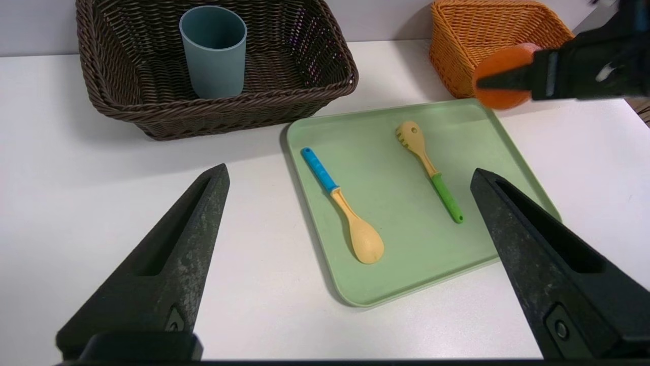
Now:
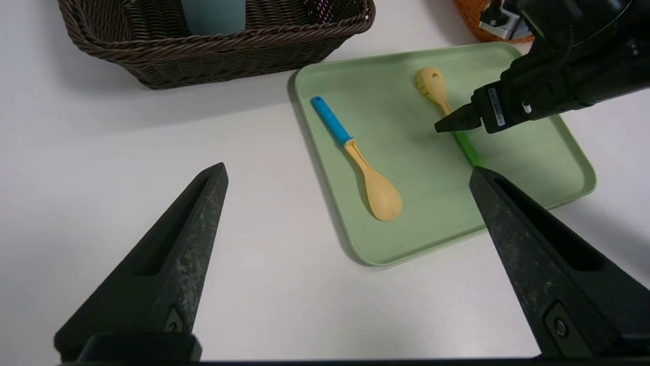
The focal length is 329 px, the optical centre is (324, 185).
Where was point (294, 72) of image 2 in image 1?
[286, 125]
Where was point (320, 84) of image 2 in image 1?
[310, 136]
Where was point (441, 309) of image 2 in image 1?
[420, 349]
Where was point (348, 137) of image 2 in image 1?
[334, 185]
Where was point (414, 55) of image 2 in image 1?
[395, 110]
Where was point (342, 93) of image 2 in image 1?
[329, 144]
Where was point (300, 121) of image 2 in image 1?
[291, 170]
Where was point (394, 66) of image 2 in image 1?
[377, 120]
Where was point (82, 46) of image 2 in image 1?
[100, 108]
